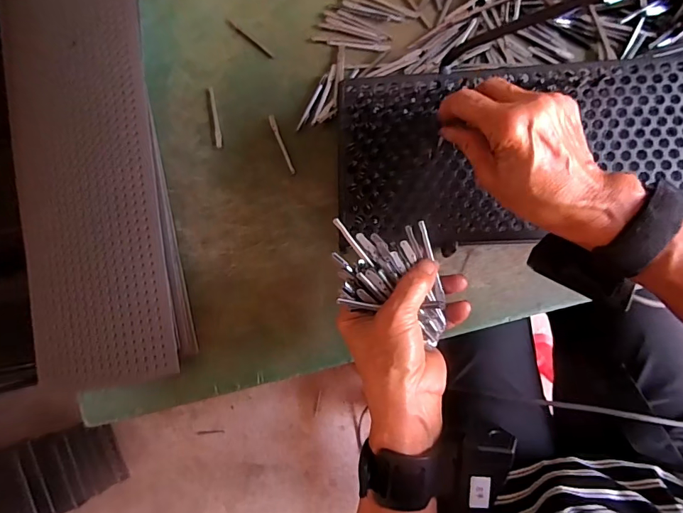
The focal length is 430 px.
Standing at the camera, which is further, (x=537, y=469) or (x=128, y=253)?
(x=128, y=253)

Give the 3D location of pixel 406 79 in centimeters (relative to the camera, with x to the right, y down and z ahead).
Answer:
(5.6, -15.2, 37.1)

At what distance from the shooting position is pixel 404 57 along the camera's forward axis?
0.435m

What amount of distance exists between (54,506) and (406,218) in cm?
88.3

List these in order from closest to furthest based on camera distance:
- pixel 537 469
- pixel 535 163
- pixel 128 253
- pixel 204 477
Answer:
1. pixel 535 163
2. pixel 537 469
3. pixel 128 253
4. pixel 204 477

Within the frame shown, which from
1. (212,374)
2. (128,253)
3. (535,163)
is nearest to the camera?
(535,163)

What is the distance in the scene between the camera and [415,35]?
1.447 feet

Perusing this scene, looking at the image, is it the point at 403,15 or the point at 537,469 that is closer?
the point at 537,469

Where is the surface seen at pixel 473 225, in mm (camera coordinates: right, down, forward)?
(106, -25, 348)

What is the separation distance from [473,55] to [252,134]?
0.776ft

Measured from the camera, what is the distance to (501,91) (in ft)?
0.916

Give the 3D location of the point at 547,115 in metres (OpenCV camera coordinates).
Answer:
(0.123, -0.084, 0.260)

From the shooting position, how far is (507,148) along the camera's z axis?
26.4cm

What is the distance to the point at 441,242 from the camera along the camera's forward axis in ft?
1.160

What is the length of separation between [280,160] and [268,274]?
0.118 meters

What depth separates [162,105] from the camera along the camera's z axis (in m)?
0.471

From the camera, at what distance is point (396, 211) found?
1.169ft

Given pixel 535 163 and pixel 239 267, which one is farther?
pixel 239 267

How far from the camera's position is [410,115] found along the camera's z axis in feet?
1.159

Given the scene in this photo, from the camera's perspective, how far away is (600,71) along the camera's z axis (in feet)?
1.132

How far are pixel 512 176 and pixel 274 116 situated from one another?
0.268 meters

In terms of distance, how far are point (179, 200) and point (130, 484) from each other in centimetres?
85.9

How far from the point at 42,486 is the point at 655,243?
1.019m
